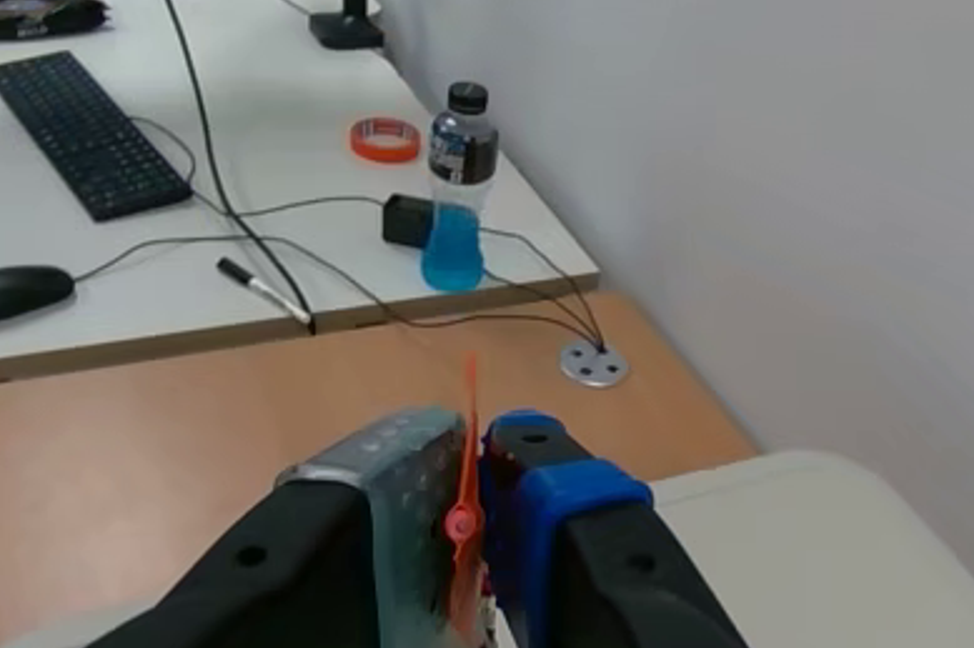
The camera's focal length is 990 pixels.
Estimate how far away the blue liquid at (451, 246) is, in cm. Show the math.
Real span ≈ 9.2 cm
Opposite edges: (451, 206), (451, 291)
Span in the image = 291 - 206 = 85 px
Depth = focal length × real span / span in the image = 990 × 9.2 / 85 = 107.2 cm
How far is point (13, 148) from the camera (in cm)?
114.5
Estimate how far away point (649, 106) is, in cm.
100.2
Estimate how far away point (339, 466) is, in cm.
10.4
